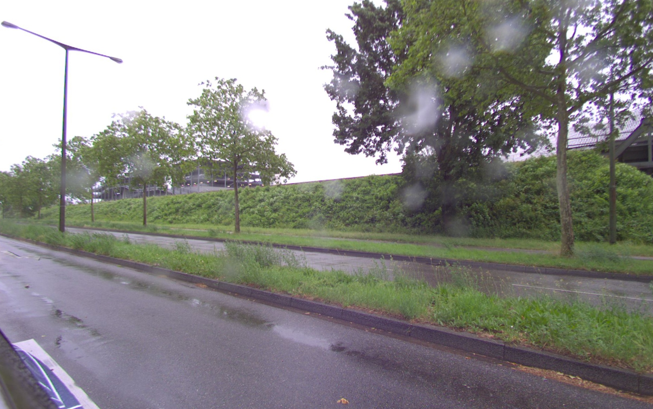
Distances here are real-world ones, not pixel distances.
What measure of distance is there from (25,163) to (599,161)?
262 feet

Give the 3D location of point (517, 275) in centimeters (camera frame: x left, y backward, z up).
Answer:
(-573, -1046, -207)

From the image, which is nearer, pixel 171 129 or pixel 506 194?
pixel 506 194

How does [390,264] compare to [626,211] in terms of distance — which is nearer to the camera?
[390,264]

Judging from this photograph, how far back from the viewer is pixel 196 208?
179 ft

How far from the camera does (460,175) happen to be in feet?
62.7

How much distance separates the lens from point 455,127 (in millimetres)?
20408

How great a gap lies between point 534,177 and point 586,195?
475cm

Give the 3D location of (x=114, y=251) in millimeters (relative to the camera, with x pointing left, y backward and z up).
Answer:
(6515, -10536, -1405)

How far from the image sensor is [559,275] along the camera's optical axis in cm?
988

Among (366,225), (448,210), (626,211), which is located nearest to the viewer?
(626,211)

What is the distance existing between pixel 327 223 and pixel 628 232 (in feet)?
71.1

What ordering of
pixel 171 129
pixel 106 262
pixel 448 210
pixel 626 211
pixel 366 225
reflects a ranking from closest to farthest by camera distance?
pixel 106 262, pixel 626 211, pixel 448 210, pixel 366 225, pixel 171 129

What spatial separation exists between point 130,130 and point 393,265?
101 ft

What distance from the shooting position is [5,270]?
30.1ft

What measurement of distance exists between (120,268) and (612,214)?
2135 cm

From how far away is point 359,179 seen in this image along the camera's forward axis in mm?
38679

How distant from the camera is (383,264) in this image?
37.0ft

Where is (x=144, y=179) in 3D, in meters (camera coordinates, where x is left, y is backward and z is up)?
(15.94, -30.14, 2.16)

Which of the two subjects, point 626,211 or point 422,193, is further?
point 422,193

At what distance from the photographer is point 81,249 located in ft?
41.7

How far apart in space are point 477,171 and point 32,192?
240 feet

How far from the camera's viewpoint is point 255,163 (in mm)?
21550
